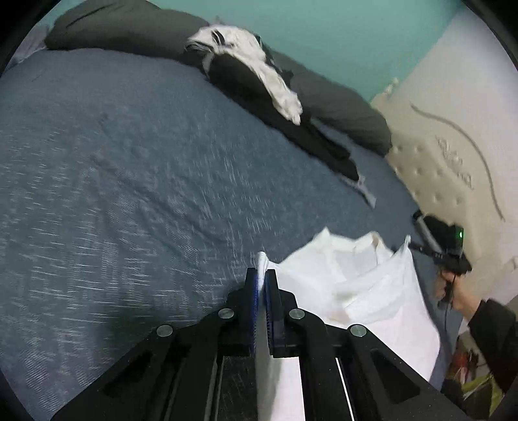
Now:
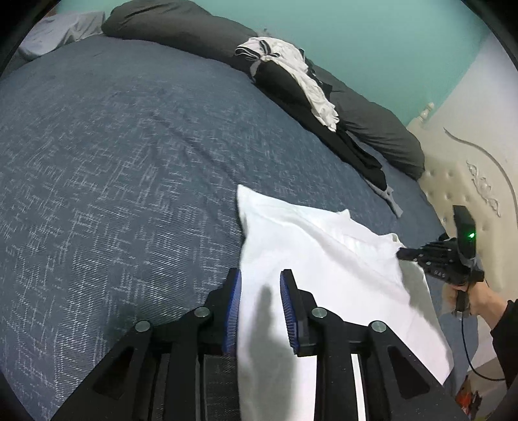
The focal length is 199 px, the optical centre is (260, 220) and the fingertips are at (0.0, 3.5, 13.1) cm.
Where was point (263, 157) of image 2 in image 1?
[229, 184]
